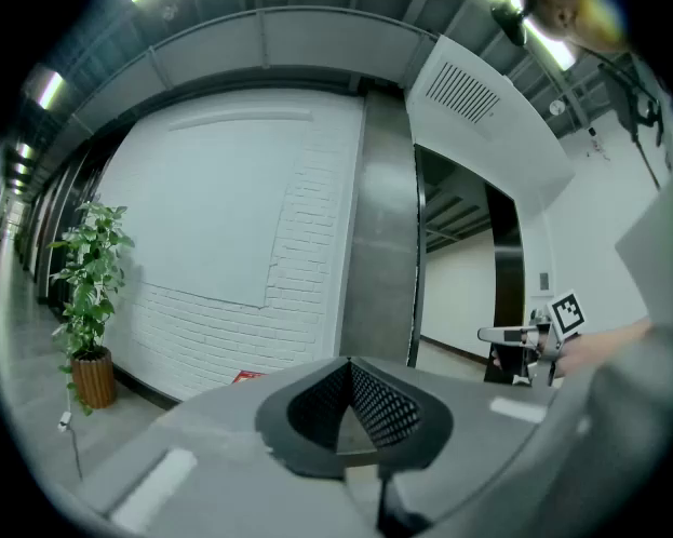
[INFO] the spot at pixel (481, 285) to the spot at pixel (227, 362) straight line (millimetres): 3698
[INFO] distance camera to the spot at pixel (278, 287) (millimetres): 962
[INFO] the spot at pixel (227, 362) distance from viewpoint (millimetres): 854
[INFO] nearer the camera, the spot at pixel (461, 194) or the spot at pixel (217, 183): spot at pixel (217, 183)
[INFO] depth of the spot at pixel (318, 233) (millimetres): 1036
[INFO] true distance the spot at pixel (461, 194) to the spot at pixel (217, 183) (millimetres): 2764
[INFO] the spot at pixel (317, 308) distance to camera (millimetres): 977
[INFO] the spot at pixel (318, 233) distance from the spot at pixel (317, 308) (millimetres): 473
